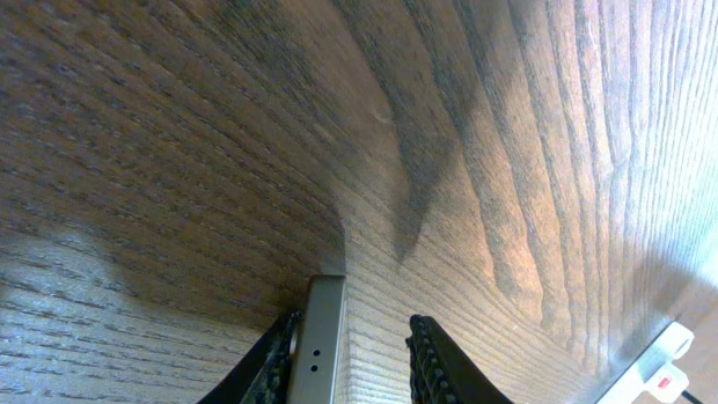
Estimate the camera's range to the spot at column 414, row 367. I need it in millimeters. 94 mm
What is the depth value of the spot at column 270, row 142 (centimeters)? 7.1 cm
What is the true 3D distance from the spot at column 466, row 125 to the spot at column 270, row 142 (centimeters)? 5.2 cm
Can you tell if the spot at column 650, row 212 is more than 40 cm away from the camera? No
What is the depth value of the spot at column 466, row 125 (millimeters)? 97 mm
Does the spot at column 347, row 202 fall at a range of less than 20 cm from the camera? Yes
